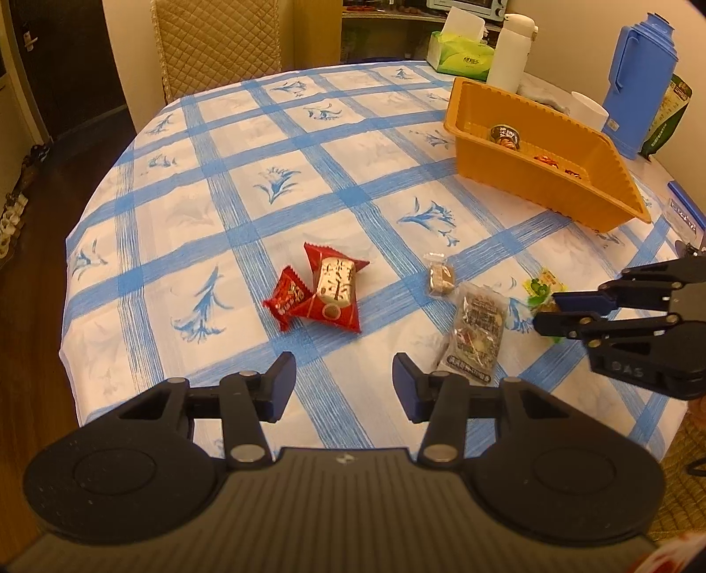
How much extra depth does the spot at column 394, row 70 have over the spot at column 595, row 223 in millimeters? Number only.

251

How far away from the viewer does the spot at column 206, row 447 sit in millimeters? Number only.

180

If you stretched a string from the spot at column 394, row 70 straight to the spot at column 259, row 492, how long would it be in millimeters? Number only.

700

How far does the spot at column 259, row 492 lie from the point of view of this shot in millimeters? Number only.

48

Where along the depth axis is the spot at column 327, row 242, counting from the camera in millimeters? Number only.

285

Relative to the camera, is the spot at column 181, row 533 nearer than the spot at column 93, row 224?

yes

